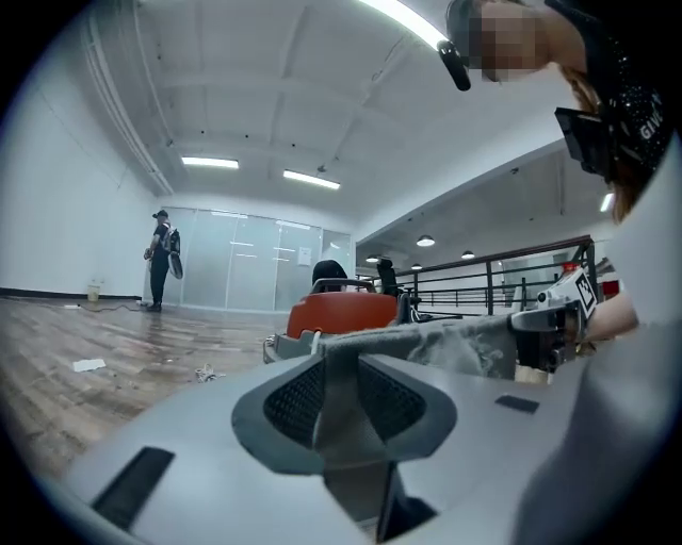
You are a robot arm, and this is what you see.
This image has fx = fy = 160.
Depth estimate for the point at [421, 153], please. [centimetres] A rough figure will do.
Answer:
Roughly 270 centimetres.
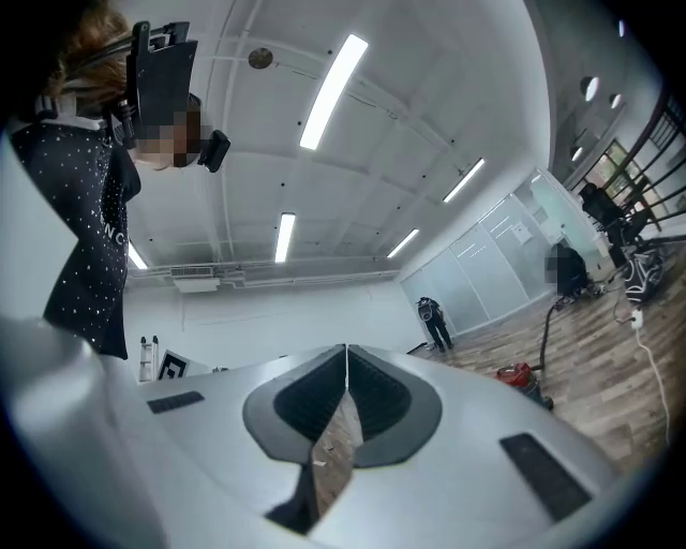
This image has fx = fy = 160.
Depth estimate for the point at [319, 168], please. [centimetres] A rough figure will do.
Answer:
Roughly 274 centimetres.
